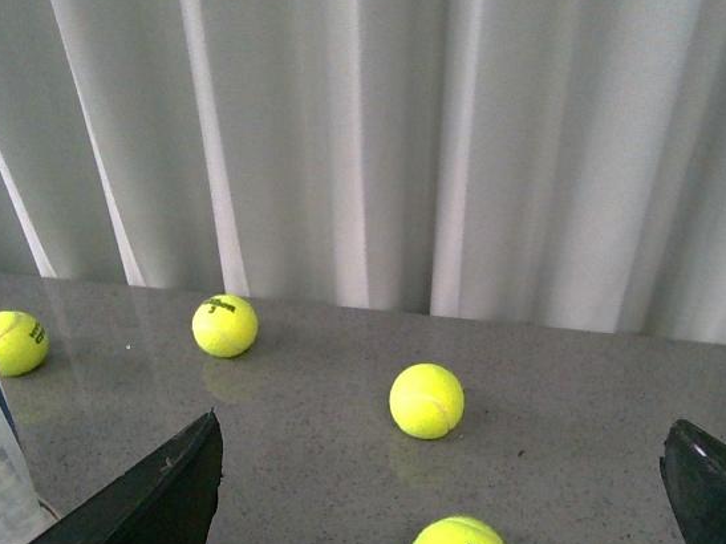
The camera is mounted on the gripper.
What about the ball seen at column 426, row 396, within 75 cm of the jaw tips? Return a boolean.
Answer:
true
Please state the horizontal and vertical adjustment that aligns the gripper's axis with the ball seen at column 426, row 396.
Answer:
right 2.2 cm, down 21.9 cm
